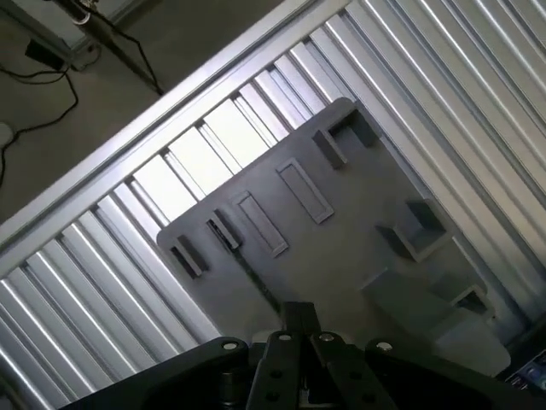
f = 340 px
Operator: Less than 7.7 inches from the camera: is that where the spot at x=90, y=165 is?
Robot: no
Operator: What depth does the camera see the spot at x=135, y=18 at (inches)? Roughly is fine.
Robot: 44 inches
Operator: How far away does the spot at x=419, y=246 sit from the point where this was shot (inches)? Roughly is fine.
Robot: 10 inches
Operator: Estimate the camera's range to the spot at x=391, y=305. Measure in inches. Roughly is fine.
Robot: 9 inches
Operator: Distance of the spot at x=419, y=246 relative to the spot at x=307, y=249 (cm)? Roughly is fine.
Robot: 9 centimeters
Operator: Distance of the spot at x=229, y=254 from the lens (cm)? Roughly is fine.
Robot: 29 centimeters
